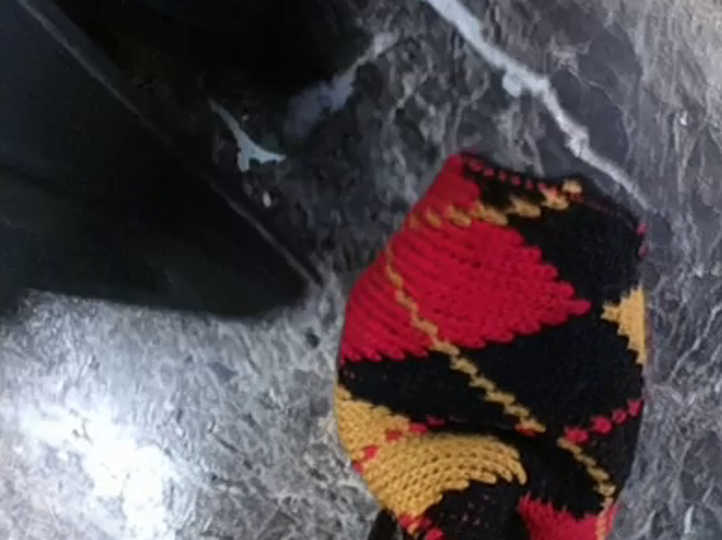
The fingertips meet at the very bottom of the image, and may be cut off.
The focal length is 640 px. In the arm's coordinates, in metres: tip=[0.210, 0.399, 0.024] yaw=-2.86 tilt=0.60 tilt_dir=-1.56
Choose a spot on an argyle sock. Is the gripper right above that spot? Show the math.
Argyle sock: pixel (490, 364)
Where the gripper would land: (429, 496)
Offset right in the image ≈ 0.002 m
Offset up in the image ≈ 0.029 m
Image right, in the arm's axes = (cos(yaw), sin(yaw)) = (cos(-2.86), sin(-2.86)) = (-0.961, -0.278)
Image up, in the arm's axes = (-sin(yaw), cos(yaw)) = (0.278, -0.961)
Move = offset right * image right + offset up * image up = 0.002 * (-0.961, -0.278) + 0.029 * (0.278, -0.961) = (0.006, -0.028) m
Goal = tip + move = (0.210, 0.399) + (0.006, -0.028) = (0.216, 0.371) m
Distance to move = sqrt(0.006^2 + (-0.028)^2) = 0.029 m
Lined up (within 0.02 m)? 0.029 >= 0.02, so no
